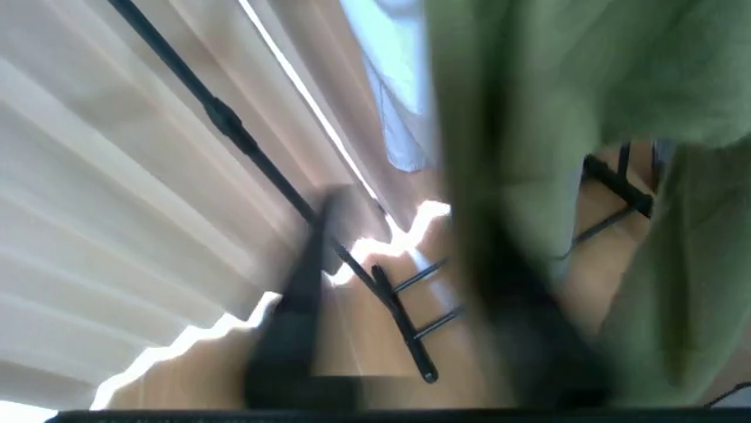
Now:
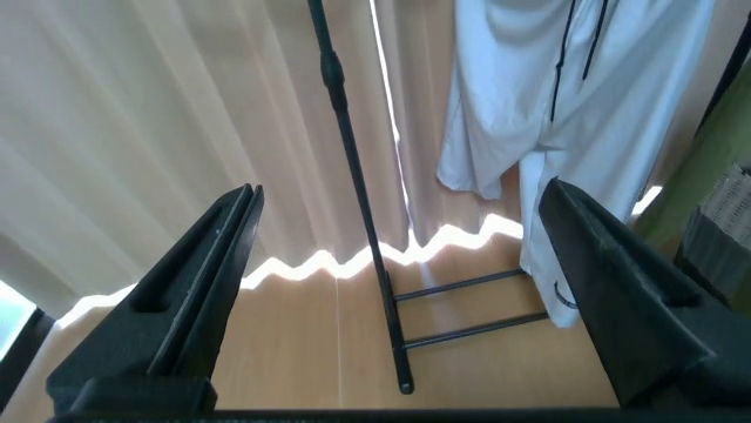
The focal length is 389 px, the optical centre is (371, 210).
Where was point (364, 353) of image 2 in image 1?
[380, 355]
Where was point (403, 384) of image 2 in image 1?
[425, 375]
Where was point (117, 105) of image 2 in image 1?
[42, 206]
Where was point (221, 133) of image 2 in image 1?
[159, 195]
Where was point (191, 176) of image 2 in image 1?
[150, 245]
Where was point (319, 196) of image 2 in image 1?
[284, 220]
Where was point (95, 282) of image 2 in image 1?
[106, 366]
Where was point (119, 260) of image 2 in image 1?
[117, 342]
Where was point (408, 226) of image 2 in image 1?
[385, 217]
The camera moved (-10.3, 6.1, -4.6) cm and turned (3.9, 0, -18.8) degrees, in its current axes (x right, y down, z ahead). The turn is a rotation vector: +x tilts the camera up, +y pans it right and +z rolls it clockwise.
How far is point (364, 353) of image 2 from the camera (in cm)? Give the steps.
Match in image 1: (380, 355)
Lens distortion: small
With the camera's turn undone = (380, 355) rotated by (-3.9, 0, 18.8) degrees = (327, 380)
Parallax in x = 327 - 364 = -37 px
Pixels from centre = 327 - 371 = -44 px
Depth = (focal length * move right - pixels from centre * move ahead) / parallax = (389 * (-10.3) - (-44) * (-4.6)) / (-37) = (-4006.7 - 202.4) / (-37) = -4209.1 / (-37) = 113.8 cm
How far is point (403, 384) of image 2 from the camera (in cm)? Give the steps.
Match in image 1: (425, 375)
Lens distortion: small
With the camera's turn undone = (425, 375) rotated by (-3.9, 0, 18.8) degrees = (364, 416)
Parallax in x = 364 - 403 = -39 px
Pixels from centre = 364 - 371 = -7 px
Depth = (focal length * move right - pixels from centre * move ahead) / parallax = (389 * (-10.3) - (-7) * (-4.6)) / (-39) = (-4006.7 - 32.2) / (-39) = -4038.9 / (-39) = 103.6 cm
